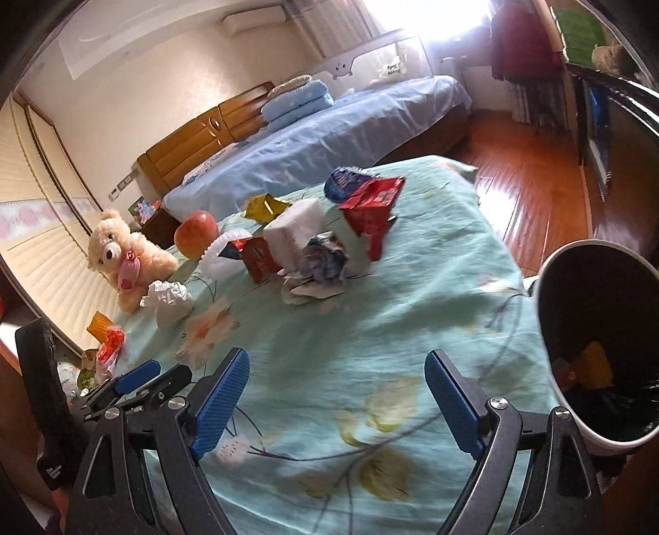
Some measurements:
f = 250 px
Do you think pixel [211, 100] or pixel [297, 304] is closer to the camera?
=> Pixel [297, 304] is in front.
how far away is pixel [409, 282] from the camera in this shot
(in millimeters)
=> I'd estimate 199 millimetres.
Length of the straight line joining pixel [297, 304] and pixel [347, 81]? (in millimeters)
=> Around 2475 millimetres, point to point.
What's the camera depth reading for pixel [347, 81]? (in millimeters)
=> 1817 millimetres.
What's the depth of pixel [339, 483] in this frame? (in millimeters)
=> 111 millimetres, roughly.
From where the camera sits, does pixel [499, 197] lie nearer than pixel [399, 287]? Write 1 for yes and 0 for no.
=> 0
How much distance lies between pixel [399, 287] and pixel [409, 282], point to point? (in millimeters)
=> Best guess: 9 millimetres.
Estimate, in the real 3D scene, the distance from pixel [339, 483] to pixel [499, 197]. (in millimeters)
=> They're about 1250 millimetres apart.
